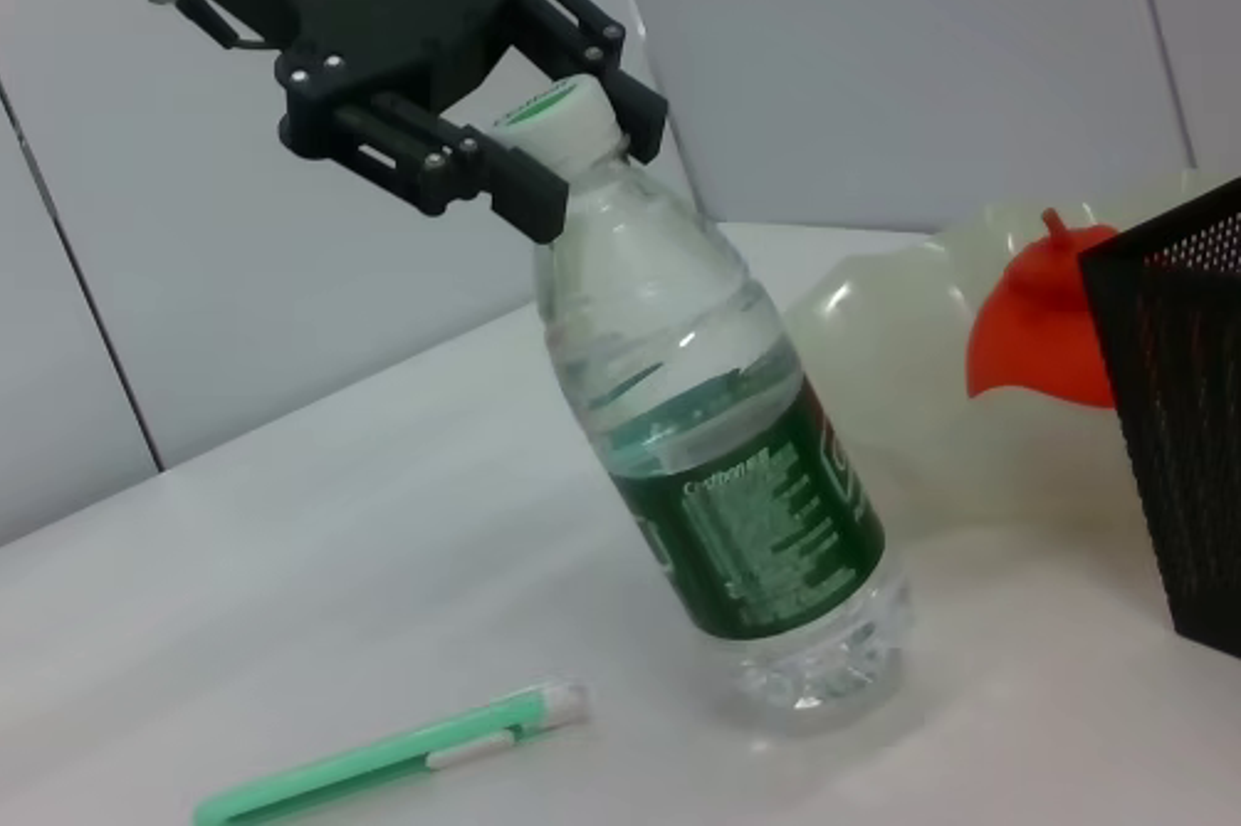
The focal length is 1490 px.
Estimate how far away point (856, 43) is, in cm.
82.4
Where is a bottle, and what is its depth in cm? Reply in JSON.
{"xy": [693, 404], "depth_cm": 38.8}
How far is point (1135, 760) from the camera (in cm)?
36.4
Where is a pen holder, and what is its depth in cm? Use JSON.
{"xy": [1168, 280], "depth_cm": 35.5}
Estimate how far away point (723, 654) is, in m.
0.422
